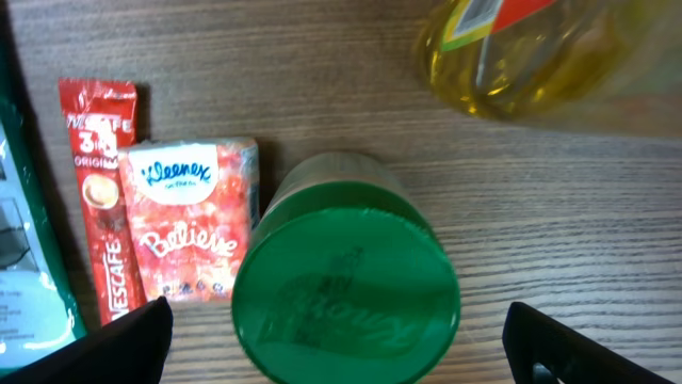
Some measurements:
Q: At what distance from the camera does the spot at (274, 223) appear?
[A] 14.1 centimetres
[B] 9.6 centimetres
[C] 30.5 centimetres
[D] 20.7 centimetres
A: [B] 9.6 centimetres
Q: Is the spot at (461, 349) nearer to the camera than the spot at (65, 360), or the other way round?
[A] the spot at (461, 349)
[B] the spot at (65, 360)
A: [B] the spot at (65, 360)
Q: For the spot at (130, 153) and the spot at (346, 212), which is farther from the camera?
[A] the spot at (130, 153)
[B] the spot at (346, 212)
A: [A] the spot at (130, 153)
